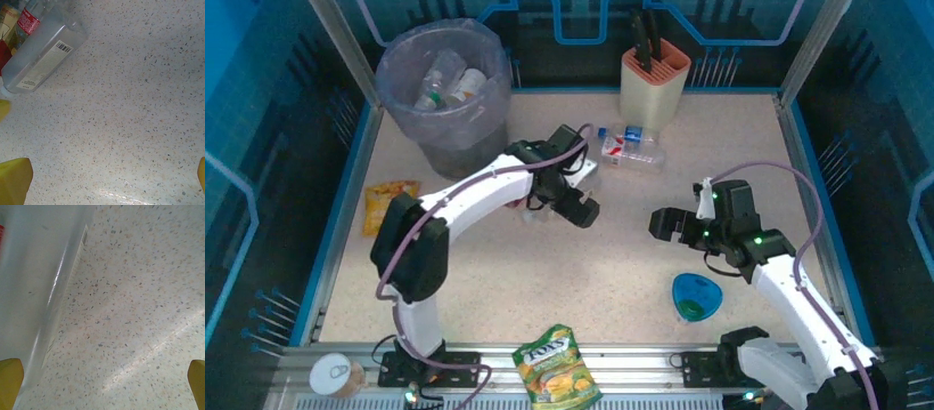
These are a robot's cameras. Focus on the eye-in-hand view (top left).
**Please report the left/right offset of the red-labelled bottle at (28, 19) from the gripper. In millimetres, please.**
left 149 mm

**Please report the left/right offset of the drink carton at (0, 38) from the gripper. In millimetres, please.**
left 224 mm

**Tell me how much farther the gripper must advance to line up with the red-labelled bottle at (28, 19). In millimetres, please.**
256 mm

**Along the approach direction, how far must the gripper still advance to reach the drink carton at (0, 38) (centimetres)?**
28.4 cm

